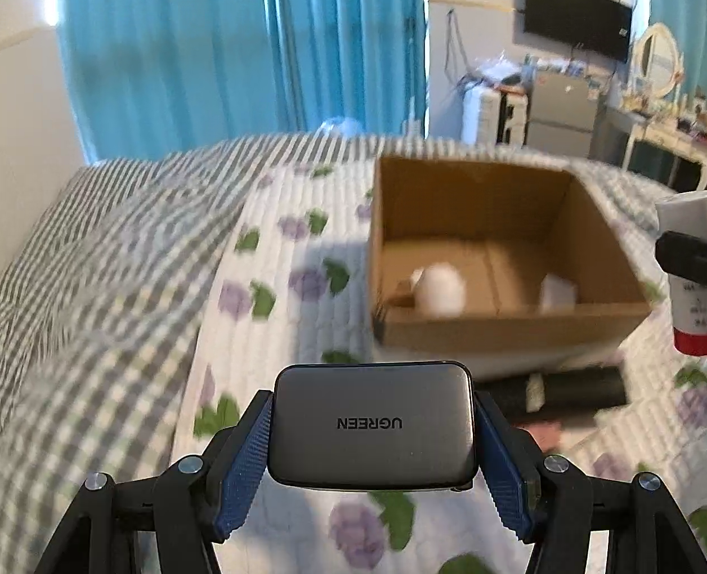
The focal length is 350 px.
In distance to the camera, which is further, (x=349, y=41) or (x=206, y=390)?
(x=349, y=41)

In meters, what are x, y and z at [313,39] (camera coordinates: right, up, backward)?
(-0.273, 1.558, -1.765)

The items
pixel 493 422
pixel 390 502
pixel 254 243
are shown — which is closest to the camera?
pixel 493 422

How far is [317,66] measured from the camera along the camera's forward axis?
6.177ft

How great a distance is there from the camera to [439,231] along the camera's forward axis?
379mm

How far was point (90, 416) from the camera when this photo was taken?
0.14m

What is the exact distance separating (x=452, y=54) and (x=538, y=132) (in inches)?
27.86

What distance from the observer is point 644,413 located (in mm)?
215

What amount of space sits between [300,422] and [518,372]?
20.3cm

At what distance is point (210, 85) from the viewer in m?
1.24

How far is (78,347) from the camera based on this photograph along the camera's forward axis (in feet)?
0.60

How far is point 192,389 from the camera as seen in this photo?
0.20m

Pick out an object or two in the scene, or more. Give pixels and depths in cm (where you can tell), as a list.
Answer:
- bottle (700,310)
- open cardboard box (498,324): 19.7 cm
- black tube (560,395): 22.1 cm
- floral quilt (363,530): 18.4 cm
- checked blanket (76,316): 21.7 cm
- grey UGREEN charger (372,426): 9.8 cm

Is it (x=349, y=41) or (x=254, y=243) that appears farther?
(x=349, y=41)

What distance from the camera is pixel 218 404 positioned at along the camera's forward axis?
20.3cm

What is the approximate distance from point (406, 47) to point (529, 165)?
2.00 metres

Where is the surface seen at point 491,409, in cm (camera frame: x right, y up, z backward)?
(4.1, -3.6, -9.3)

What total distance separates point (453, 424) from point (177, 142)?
1.42 metres
